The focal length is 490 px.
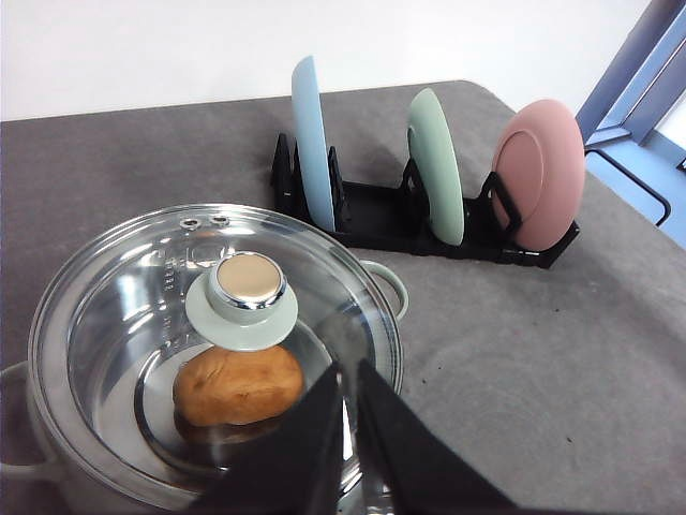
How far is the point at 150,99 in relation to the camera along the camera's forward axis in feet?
2.334

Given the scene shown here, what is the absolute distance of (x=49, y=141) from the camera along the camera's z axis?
1.992ft

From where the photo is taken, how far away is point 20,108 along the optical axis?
2.009 feet

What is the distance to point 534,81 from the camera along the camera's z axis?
130.0 cm

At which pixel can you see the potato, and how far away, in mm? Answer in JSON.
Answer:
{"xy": [238, 383], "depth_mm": 352}

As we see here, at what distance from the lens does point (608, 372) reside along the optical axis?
0.608 metres

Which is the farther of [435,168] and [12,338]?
[435,168]

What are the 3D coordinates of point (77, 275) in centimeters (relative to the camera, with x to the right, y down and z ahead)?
(-19.0, 1.3, 33.3)

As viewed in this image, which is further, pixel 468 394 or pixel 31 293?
pixel 468 394

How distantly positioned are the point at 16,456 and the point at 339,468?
0.366 metres

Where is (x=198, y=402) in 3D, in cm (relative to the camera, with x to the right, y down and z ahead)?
(-11.3, 10.4, 34.9)

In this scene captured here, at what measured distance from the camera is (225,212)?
0.395 metres

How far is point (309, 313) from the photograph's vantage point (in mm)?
454

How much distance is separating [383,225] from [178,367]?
344 mm

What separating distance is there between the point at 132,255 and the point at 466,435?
0.353 meters

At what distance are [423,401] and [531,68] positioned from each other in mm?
1035

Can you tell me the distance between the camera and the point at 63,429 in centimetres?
26.7

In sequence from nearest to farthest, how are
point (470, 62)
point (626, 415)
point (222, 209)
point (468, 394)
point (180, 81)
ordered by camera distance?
point (222, 209)
point (468, 394)
point (626, 415)
point (180, 81)
point (470, 62)
